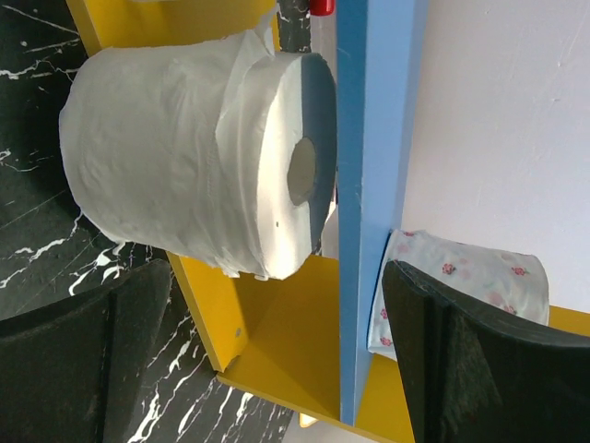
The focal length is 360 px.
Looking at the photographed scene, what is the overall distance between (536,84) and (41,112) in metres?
0.490

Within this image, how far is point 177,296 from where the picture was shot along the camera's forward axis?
286mm

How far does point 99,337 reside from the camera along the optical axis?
9.3 centimetres

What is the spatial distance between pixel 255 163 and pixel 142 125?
52 millimetres

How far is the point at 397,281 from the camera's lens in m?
0.129

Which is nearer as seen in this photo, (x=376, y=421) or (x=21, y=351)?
(x=21, y=351)

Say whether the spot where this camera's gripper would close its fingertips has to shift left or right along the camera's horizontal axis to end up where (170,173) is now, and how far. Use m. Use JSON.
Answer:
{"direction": "left", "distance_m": 0.042}

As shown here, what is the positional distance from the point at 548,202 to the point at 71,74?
56.2 centimetres

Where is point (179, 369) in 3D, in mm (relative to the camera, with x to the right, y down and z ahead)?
(-99, 123, 307)

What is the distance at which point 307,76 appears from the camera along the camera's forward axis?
0.517 ft

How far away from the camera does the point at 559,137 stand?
44.5cm

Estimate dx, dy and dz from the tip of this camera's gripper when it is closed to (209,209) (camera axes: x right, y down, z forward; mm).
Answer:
(-26, -23, -5)

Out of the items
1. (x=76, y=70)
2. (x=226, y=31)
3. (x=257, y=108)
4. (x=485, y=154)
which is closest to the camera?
(x=257, y=108)

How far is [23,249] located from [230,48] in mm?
135

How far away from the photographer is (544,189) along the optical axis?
0.488 meters

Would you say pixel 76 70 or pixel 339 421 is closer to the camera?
pixel 76 70

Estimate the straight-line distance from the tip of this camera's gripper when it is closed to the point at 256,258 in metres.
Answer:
0.009

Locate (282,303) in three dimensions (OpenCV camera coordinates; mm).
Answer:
(-16, 93, 434)

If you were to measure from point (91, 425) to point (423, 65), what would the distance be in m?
0.491

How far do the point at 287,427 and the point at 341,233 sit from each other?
0.580 m

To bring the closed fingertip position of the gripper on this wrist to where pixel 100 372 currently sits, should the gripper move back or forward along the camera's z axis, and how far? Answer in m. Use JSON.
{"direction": "back", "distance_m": 0.056}

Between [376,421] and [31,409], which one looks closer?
[31,409]

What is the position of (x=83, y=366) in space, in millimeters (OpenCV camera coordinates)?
(-50, 34, 85)

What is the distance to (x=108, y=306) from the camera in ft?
0.319

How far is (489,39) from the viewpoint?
16.34 inches

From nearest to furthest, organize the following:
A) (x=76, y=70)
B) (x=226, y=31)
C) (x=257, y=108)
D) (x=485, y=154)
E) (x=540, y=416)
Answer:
(x=540, y=416) < (x=257, y=108) < (x=76, y=70) < (x=226, y=31) < (x=485, y=154)

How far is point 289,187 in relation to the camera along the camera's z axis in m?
0.175
